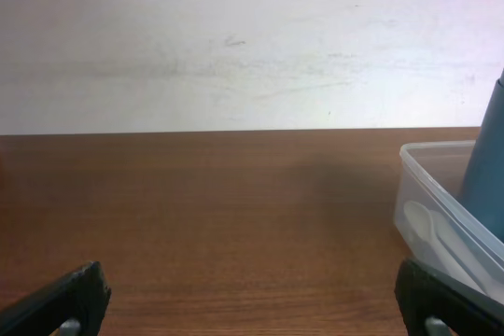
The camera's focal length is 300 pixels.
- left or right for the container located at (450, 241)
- Right
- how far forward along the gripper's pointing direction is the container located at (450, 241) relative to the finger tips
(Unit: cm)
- About 13.7 centimetres
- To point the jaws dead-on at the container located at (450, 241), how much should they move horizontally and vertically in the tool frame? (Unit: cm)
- 17.1 centimetres right / 10.0 centimetres down
